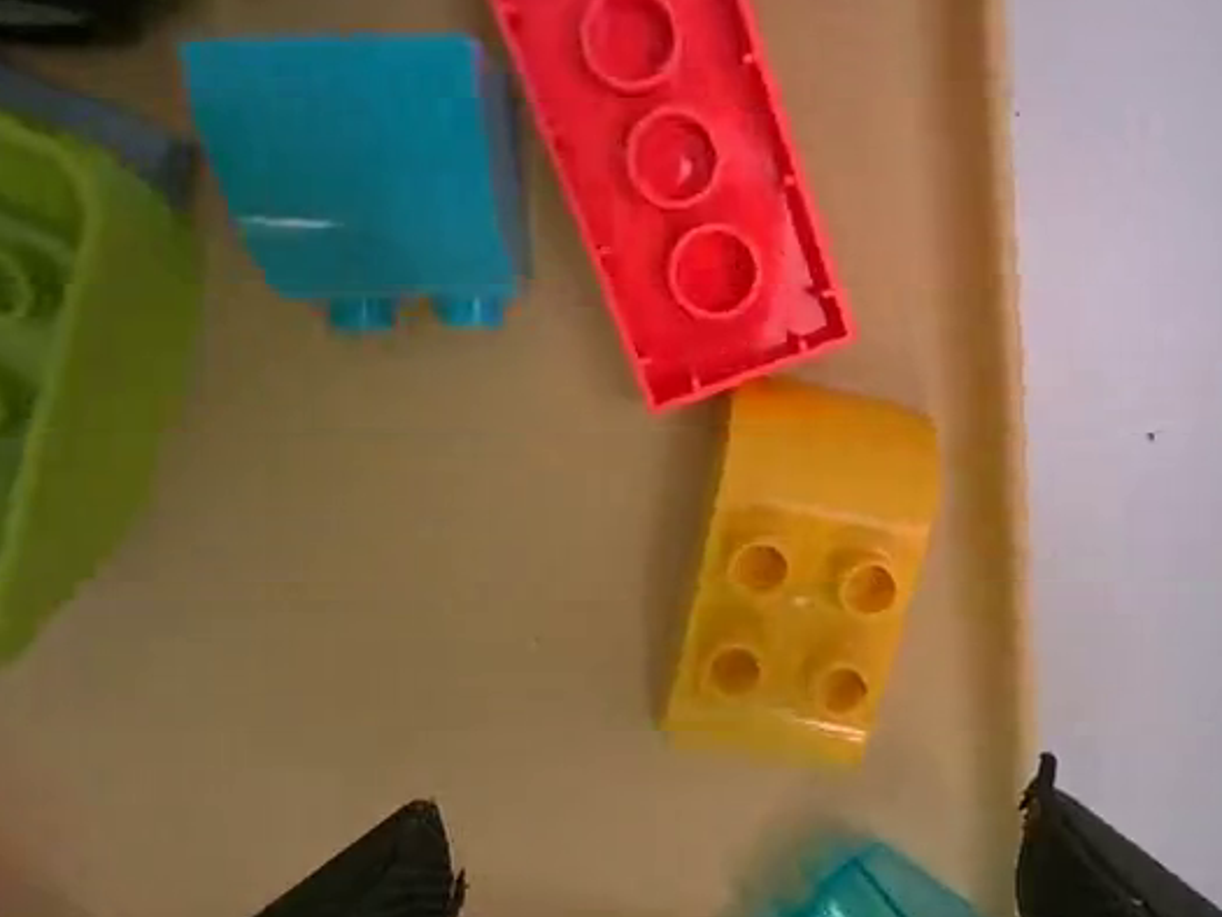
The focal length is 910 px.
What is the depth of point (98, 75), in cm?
12.7
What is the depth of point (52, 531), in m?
0.11
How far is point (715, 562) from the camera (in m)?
0.13
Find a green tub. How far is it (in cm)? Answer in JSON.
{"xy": [96, 415], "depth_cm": 10.8}
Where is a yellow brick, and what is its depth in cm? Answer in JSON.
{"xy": [797, 578], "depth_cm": 13.2}
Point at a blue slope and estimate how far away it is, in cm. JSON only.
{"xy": [352, 159], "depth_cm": 10.5}
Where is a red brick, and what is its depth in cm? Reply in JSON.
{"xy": [664, 159], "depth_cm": 12.2}
